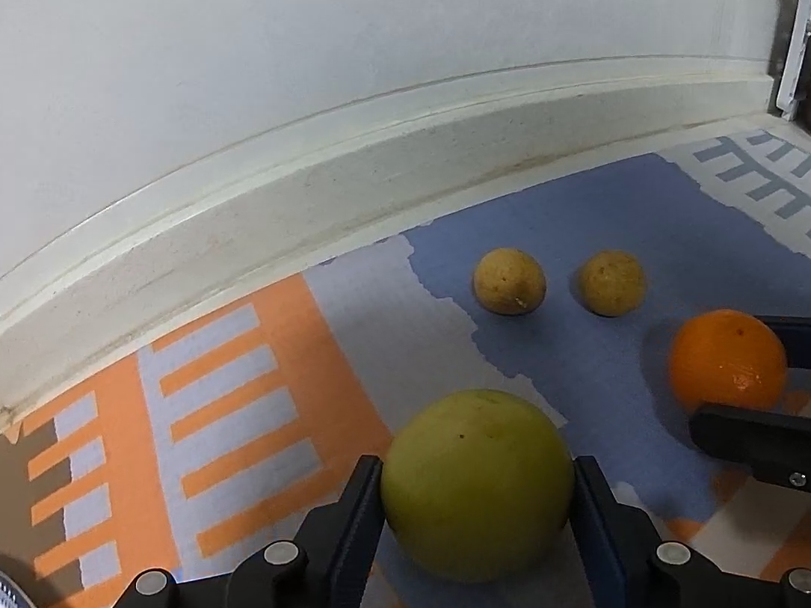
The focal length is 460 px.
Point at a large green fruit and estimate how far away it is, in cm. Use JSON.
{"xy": [479, 474], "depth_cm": 9.3}
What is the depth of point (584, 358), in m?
0.17
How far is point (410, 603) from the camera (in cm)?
11.1
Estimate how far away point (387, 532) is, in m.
0.12
